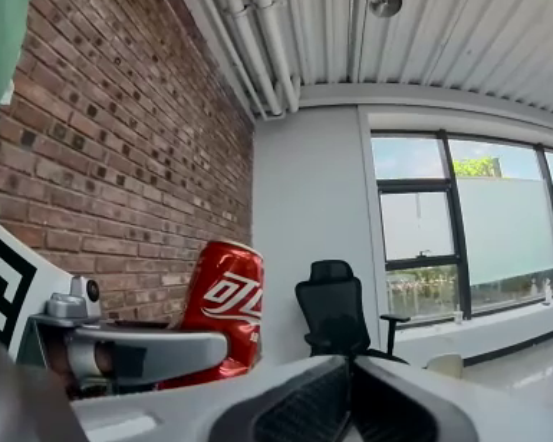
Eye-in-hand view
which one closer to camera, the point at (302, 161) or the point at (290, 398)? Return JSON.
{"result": "point at (290, 398)"}

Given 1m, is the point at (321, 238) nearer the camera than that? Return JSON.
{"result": false}

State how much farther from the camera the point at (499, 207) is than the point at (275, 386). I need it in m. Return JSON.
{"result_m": 1.54}

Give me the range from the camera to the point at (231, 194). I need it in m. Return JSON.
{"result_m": 1.68}

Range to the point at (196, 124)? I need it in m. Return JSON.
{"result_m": 1.27}

